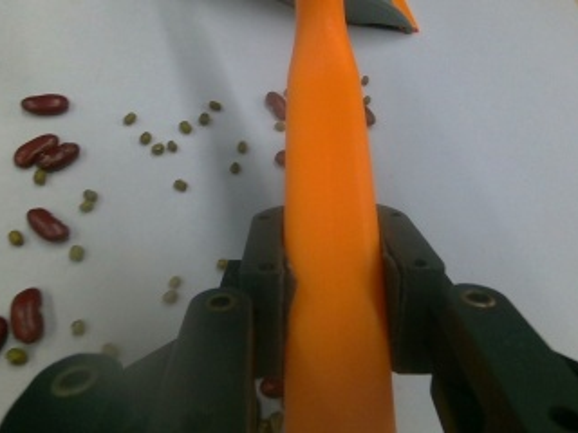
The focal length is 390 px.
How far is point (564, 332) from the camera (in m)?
0.17
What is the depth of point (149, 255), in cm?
14.1
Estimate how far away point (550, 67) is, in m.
0.26
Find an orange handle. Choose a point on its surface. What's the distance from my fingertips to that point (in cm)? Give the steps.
Where the fingertips would meet: pixel (322, 245), depth ≈ 11.2 cm
Orange handle: pixel (338, 396), depth ≈ 7.2 cm
Forward = object depth − fingertip depth = 7.2 − 11.2 = -4.0 cm
Right of the fingertips ≈ 0.0 cm
Down from the fingertips ≈ 2.5 cm
Straight-line distance = √(forward² + right² + down²) = √((-4.0)² + 0.0² + 2.5²) = 4.7 cm
